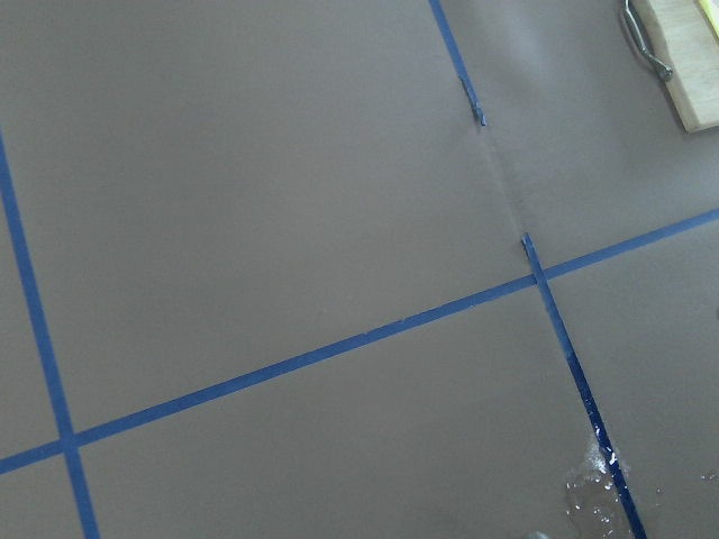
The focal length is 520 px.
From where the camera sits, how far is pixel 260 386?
0.414 metres

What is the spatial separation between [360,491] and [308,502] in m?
0.041

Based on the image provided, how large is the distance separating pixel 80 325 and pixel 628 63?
0.566m

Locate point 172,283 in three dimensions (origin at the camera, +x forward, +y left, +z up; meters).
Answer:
(0.418, 0.150, -0.009)

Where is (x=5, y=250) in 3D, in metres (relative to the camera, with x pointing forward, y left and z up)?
(0.401, 0.274, 0.017)

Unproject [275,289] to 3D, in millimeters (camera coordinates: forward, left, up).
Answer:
(430, 69, -14)

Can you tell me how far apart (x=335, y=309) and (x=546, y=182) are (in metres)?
0.233

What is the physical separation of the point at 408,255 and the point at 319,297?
8.6 cm

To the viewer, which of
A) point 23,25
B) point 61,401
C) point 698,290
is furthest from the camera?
point 698,290

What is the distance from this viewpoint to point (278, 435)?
410 mm

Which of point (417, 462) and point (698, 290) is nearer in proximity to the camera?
point (417, 462)

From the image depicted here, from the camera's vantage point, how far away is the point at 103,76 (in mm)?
439

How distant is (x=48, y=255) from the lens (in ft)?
1.332

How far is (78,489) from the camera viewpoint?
0.380 m

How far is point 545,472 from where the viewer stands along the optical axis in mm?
438

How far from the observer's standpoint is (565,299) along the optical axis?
47.2 cm

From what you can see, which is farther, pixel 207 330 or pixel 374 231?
pixel 374 231

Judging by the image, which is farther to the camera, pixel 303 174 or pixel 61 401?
pixel 303 174

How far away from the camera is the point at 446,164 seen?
477 millimetres

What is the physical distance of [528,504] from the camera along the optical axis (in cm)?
43.1

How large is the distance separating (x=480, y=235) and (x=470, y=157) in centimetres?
7.4

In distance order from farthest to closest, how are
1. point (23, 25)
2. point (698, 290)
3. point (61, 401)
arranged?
point (698, 290), point (23, 25), point (61, 401)

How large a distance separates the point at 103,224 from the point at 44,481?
19.6 cm
